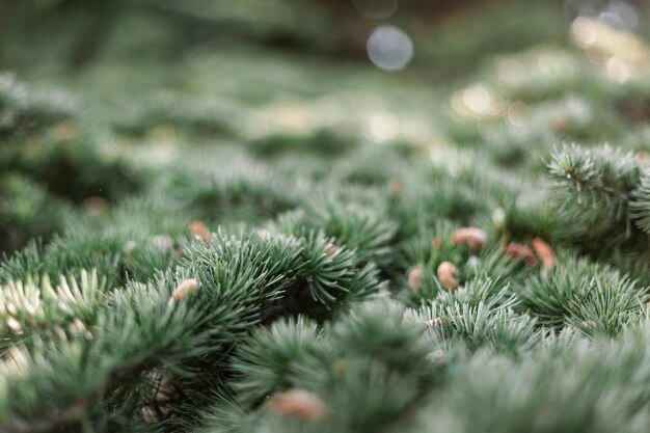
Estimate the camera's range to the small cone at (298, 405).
0.392m

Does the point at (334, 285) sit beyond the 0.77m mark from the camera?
No

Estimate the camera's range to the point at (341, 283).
0.466m

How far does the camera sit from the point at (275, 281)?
0.447m

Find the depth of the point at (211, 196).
0.552m

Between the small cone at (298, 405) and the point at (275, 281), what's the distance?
0.092m

